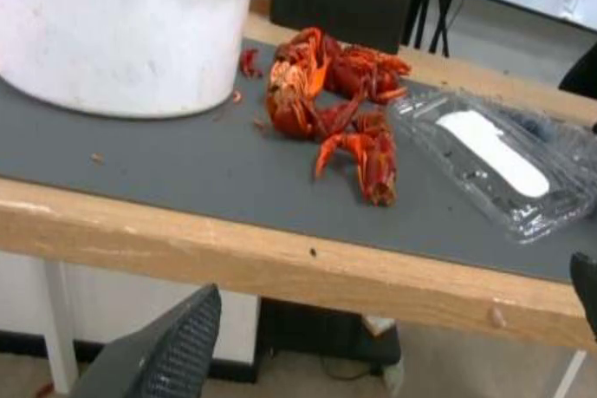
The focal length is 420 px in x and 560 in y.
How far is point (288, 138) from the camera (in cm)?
36.2
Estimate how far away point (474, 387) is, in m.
1.382
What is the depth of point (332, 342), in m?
1.293
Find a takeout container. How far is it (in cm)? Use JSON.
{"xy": [105, 22], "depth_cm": 27.8}
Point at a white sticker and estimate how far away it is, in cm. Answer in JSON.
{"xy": [469, 126], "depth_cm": 41.0}
